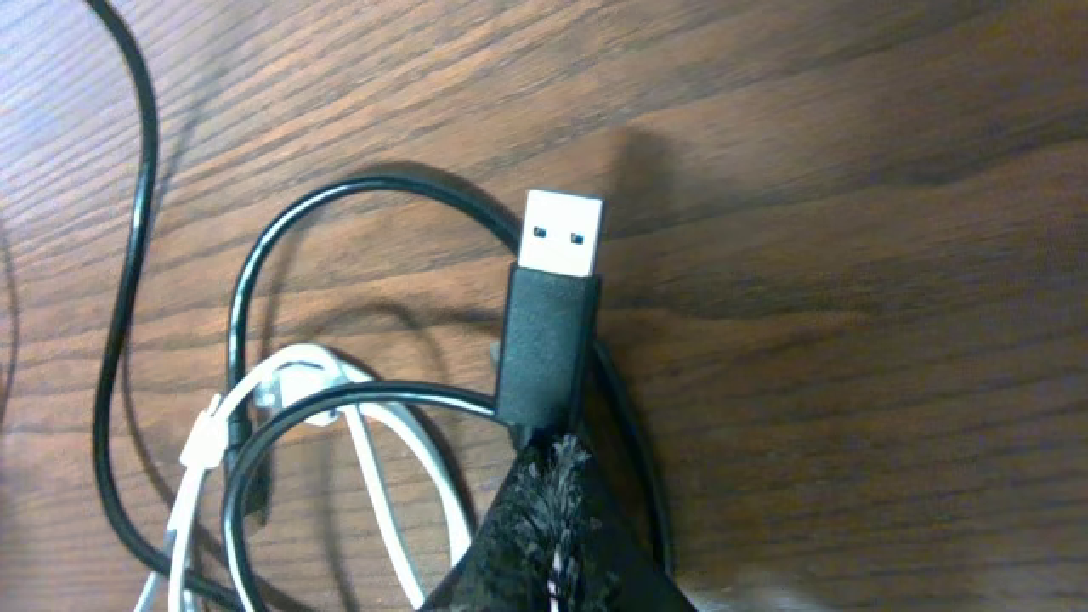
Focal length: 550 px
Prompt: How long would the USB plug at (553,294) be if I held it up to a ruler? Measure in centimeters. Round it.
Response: close to 4 cm

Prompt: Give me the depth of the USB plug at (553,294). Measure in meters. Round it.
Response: Roughly 0.09 m.

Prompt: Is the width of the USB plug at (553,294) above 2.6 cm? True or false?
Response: false

